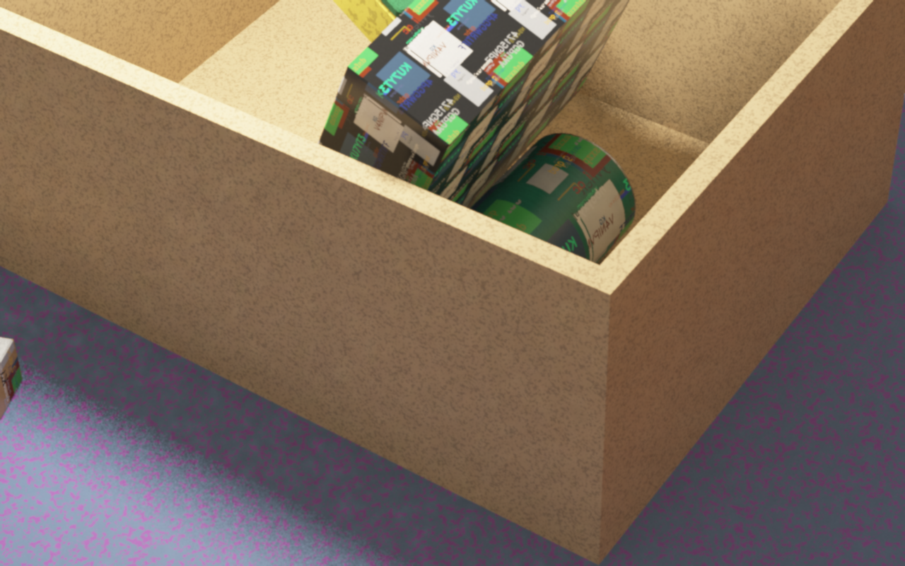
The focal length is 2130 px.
> Based on this photo, what's the distance between the box near <464, 88> and pixel <727, 206>? Tell me briefly.
roughly 127 mm
> Find the depth of the box near <464, 88>. Tell me briefly.
Roughly 914 mm.
> Does pixel <675, 194> sit beyond the 400 mm mark from the camera? (Y/N)
Y
> Give me the range from the camera to pixel <727, 206>. Tell me briefly.
It's about 933 mm away.
> Can you measure pixel <421, 376> to pixel <113, 499>? Tell me briefly.
It's about 163 mm.
> From this vantage point, how far off is pixel <300, 358>? Tell me briefly.
The depth is 1013 mm.
> the camera and pixel <421, 376> less than 390 mm apart? (Y/N)
N
